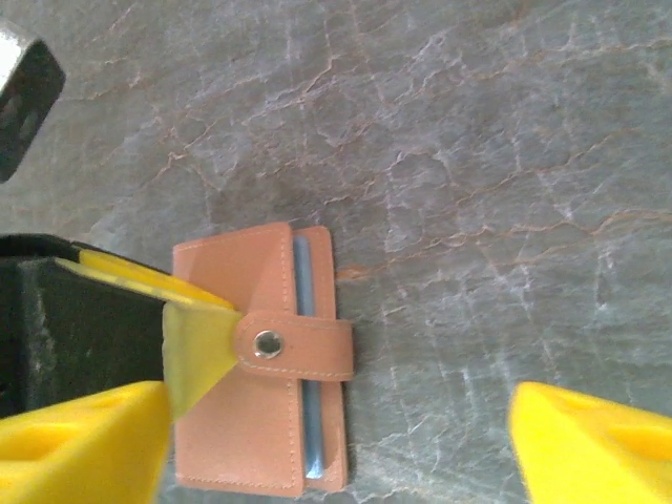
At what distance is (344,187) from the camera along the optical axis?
0.174m

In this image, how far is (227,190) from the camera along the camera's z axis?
20.6 cm

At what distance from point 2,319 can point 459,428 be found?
0.140 metres

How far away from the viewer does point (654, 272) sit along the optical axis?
0.121 m

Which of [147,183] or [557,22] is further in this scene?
[147,183]

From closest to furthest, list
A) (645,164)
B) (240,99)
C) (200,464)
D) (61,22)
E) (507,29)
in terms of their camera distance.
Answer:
(645,164) < (507,29) < (200,464) < (240,99) < (61,22)

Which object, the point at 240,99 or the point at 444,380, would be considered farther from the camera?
the point at 240,99

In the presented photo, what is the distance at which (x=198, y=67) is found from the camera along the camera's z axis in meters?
0.226

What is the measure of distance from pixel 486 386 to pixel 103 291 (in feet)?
0.401

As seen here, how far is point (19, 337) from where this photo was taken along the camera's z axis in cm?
10.3

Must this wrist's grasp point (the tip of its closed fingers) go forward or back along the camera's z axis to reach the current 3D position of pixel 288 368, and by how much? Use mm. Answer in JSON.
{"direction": "forward", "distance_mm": 53}

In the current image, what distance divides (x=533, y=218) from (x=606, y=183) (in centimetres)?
2.4

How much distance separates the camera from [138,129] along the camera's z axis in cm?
24.6

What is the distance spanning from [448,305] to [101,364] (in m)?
0.111

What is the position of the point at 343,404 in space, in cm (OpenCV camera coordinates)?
(0.1, 6.2, 16.3)

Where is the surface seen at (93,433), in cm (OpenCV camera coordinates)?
(-4.1, 3.0, 6.7)

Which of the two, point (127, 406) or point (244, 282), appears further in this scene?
point (244, 282)

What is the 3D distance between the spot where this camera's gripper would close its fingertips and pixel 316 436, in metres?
0.079

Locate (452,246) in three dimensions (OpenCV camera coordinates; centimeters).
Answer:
(4.1, -0.1, 15.0)

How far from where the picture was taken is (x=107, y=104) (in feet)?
0.867

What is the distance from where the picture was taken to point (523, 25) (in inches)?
5.75

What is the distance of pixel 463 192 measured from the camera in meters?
0.150

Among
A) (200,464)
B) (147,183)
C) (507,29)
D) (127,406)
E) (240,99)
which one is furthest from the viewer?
(147,183)

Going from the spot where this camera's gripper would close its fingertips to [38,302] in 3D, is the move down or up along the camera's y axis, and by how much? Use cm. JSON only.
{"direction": "up", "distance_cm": 2.2}

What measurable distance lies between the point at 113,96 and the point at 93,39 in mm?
56

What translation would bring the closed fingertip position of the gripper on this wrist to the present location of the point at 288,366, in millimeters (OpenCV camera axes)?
(-19, 7, 53)
